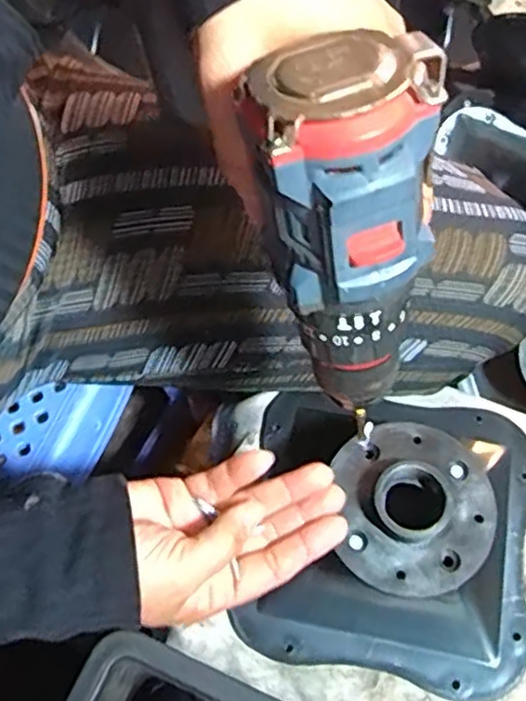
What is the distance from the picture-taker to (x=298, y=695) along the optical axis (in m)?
0.414

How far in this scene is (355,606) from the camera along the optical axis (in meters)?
0.430

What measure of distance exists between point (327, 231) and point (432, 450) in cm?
22.3

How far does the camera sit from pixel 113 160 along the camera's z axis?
415mm

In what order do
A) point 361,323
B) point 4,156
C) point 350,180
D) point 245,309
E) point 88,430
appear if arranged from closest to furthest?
point 350,180 → point 361,323 → point 4,156 → point 245,309 → point 88,430

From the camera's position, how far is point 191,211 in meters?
0.405

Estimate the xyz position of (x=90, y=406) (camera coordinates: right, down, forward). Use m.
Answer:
(-0.126, 0.041, 0.512)

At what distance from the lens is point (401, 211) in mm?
222

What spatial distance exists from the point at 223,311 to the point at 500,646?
264mm

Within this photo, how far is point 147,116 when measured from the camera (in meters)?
0.423

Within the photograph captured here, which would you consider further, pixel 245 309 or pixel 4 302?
pixel 245 309

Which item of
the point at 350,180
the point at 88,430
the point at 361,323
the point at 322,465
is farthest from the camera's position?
the point at 88,430

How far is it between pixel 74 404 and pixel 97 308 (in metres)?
0.108

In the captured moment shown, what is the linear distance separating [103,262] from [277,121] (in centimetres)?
23.4

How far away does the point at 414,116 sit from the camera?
0.207m

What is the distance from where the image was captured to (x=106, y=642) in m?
0.435

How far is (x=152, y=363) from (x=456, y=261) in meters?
0.197

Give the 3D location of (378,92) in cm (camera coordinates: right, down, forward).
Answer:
(3.4, -7.6, 20.4)

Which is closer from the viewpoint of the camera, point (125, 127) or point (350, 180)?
point (350, 180)

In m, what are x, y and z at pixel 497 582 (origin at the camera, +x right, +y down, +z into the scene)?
(0.148, 0.146, 0.436)

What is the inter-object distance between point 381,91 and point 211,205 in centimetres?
21.1

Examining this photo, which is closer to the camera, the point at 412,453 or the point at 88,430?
the point at 412,453

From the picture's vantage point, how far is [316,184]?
0.693ft
